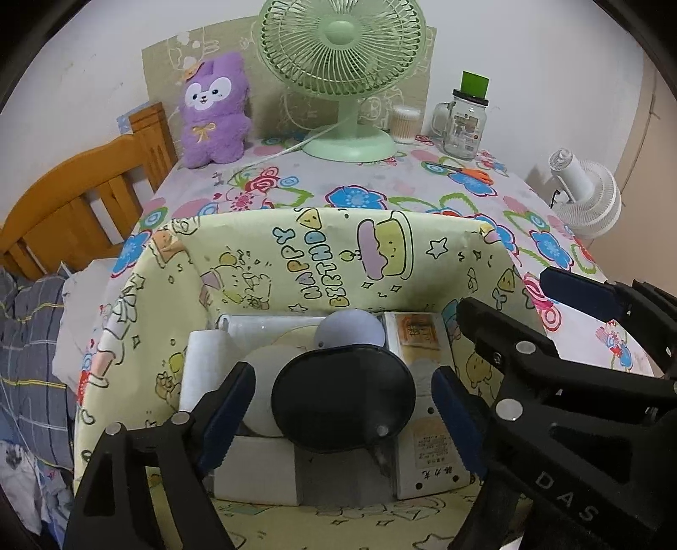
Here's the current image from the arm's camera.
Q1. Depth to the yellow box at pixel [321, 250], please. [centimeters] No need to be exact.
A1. 14 centimeters

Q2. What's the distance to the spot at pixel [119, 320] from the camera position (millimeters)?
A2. 86 millimeters

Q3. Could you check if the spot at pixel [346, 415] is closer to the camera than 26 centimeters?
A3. Yes

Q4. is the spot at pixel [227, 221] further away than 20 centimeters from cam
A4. No

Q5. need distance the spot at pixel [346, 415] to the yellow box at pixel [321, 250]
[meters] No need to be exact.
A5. 0.09 meters

